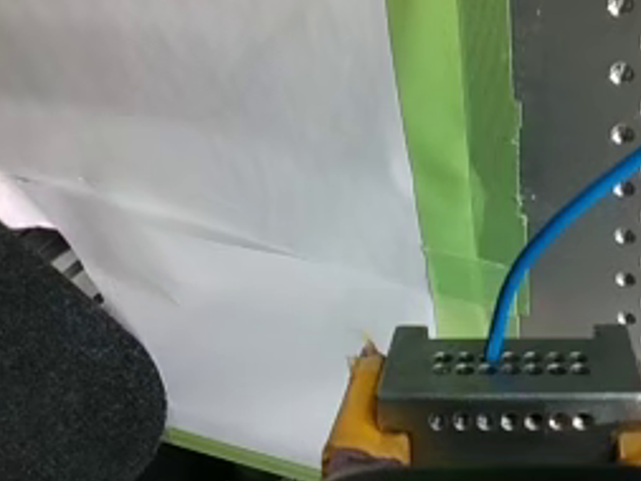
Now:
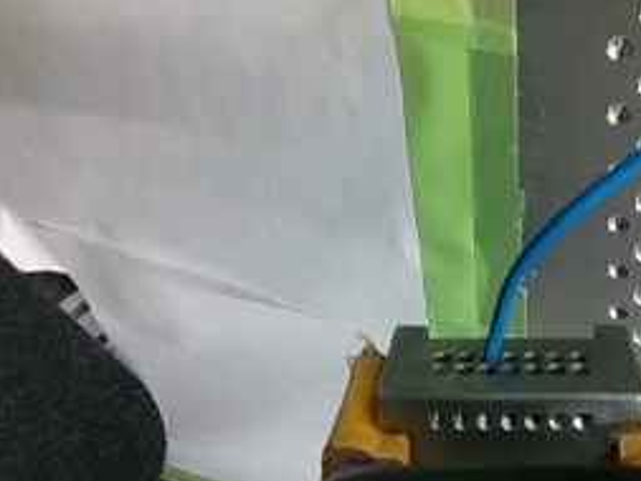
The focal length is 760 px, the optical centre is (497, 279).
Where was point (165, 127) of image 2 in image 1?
[142, 60]
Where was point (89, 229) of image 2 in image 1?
[74, 178]
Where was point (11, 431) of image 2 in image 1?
[6, 392]
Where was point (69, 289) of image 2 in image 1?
[61, 248]
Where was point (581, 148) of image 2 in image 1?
[580, 51]
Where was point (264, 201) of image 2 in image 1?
[249, 135]
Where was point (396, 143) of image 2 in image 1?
[382, 59]
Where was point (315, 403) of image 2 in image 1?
[313, 354]
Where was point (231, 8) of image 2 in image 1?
out of view
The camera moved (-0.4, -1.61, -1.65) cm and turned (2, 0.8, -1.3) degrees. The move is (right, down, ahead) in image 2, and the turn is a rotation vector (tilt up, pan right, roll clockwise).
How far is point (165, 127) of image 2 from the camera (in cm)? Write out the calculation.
In image 1: (142, 60)
Lens distortion: small
Corrected for the turn = (142, 60) rotated by (-2, -0.8, 1.3) degrees = (137, 79)
Disparity in y = 79 - 127 = -48 px
Pixels from centre = 79 - 279 = -200 px
Depth = (focal length × move down - pixels from centre × move ahead) / disparity = (760 × (-1.61) - (-200) × (-1.65)) / (-48) = (-1223.6 - 330) / (-48) = -1553.6 / (-48) = 32.4 cm
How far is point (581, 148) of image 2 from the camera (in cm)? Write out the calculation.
In image 1: (580, 51)
Lens distortion: small
Corrected for the turn = (580, 51) rotated by (-2, -0.8, 1.3) degrees = (573, 82)
Disparity in y = 82 - 148 = -66 px
Pixels from centre = 82 - 279 = -197 px
Depth = (focal length × move down - pixels from centre × move ahead) / disparity = (760 × (-1.61) - (-197) × (-1.65)) / (-66) = (-1223.6 - 325.05) / (-66) = -1548.65 / (-66) = 23.5 cm
